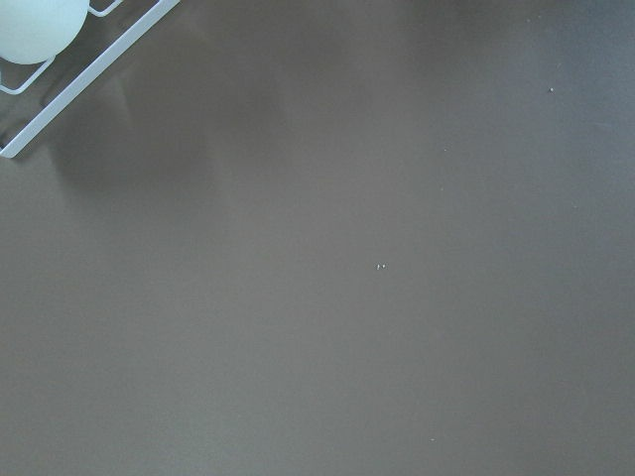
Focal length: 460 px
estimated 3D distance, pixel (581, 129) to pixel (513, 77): 61 millimetres
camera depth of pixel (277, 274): 344 millimetres
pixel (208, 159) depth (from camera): 347 millimetres
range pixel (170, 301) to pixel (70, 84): 179 millimetres
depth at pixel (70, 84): 345 millimetres
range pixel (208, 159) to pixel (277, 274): 101 millimetres
